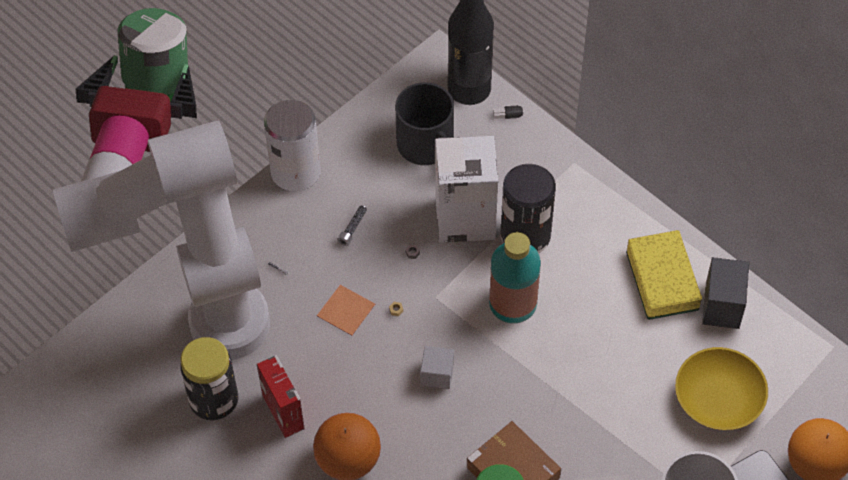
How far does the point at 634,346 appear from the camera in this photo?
223.6 cm

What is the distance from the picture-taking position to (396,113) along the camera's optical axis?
7.644ft

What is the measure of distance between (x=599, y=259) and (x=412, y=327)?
26.0 cm

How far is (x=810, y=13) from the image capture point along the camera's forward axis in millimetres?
2459

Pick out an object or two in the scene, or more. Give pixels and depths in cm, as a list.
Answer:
- bolt (351, 227): 231.6 cm
- block (437, 367): 218.1 cm

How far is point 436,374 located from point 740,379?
0.38 metres

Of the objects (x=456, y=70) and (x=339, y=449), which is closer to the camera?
(x=339, y=449)

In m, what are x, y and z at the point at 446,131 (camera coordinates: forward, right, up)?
(2.340, 0.029, 0.142)

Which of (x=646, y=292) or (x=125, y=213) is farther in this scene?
(x=646, y=292)

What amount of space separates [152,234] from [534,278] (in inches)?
44.06

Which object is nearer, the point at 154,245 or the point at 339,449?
the point at 339,449

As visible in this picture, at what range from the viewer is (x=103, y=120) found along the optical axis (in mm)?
2175

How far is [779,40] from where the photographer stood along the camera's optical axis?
8.364 feet

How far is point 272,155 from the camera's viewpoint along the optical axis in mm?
2307

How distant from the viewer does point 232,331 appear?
2210 mm

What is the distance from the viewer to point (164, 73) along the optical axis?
2255 mm

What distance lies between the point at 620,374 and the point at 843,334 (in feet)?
2.73

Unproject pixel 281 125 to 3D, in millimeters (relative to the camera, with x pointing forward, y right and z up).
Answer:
(2271, -181, 145)
